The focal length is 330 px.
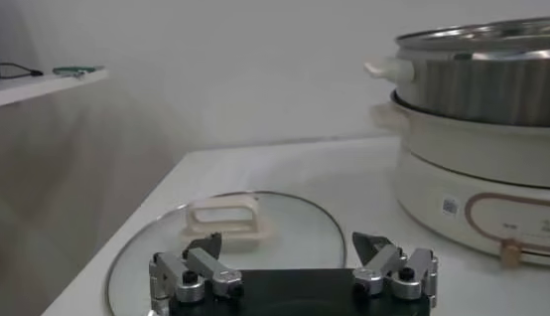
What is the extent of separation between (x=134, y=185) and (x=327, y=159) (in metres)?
0.505

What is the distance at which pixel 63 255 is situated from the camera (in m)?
0.942

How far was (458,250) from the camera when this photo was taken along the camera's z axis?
360mm

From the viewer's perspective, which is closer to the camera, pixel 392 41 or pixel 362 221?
pixel 362 221

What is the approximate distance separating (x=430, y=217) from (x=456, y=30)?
0.925 feet

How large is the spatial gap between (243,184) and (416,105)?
12.53 inches

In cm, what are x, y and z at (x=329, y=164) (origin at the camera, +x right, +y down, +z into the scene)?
(10.2, 1.2, 61.9)

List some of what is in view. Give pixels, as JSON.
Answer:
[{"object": "cover", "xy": [227, 237]}]

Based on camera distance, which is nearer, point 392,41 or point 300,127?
point 392,41

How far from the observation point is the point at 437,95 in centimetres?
32.8

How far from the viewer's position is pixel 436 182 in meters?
0.357

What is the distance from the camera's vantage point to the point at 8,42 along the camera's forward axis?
725 millimetres

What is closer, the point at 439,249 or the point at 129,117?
the point at 439,249

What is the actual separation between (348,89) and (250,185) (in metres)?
0.304

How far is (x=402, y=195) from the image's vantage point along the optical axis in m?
0.426

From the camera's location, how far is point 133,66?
2.359ft

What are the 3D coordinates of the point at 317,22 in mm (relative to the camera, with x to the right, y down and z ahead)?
(84, -270, 653)

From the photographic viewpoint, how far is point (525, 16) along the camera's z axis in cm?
61.0
